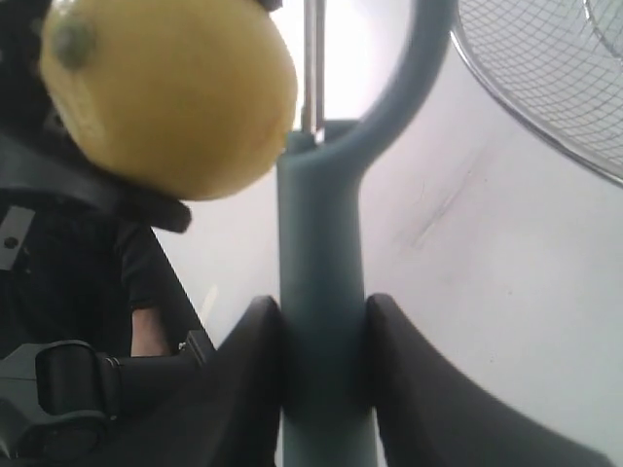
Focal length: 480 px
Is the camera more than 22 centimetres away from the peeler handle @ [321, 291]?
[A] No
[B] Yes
A
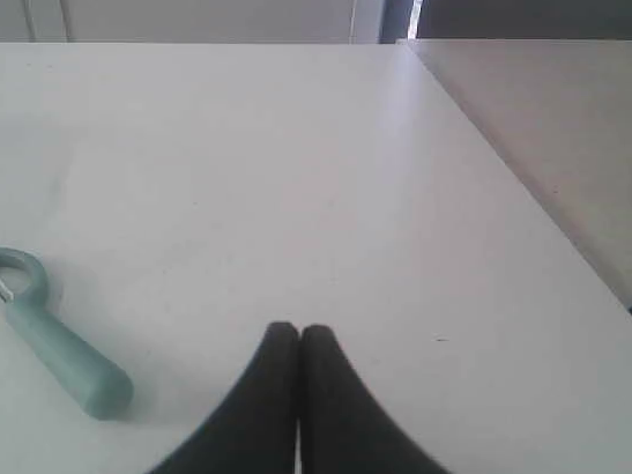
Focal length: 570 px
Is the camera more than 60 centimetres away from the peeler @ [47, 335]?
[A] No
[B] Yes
A
